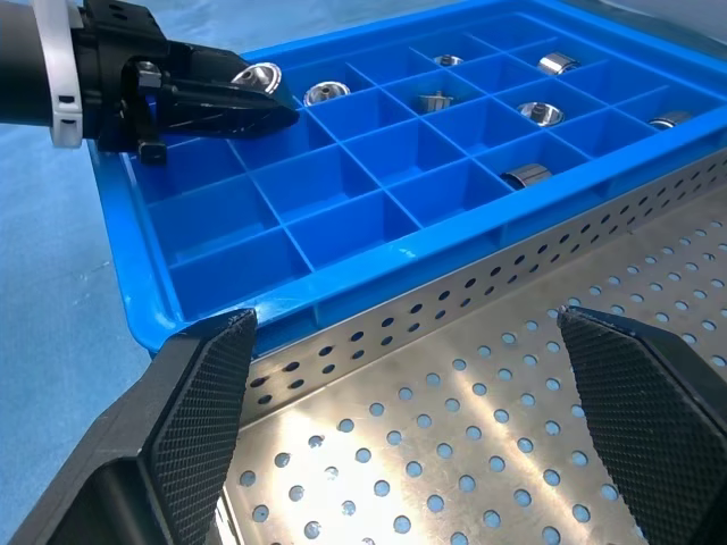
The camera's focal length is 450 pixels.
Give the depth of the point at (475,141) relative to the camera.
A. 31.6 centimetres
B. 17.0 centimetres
A. 31.6 centimetres
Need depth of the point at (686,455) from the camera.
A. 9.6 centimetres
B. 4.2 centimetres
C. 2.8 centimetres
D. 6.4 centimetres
D. 6.4 centimetres
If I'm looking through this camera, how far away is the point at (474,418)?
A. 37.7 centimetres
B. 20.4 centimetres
B. 20.4 centimetres
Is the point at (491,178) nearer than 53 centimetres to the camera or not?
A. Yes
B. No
A. Yes
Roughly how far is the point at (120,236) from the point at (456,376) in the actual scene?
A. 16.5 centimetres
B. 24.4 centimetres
A. 16.5 centimetres
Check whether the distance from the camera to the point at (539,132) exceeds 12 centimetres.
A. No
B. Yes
B. Yes
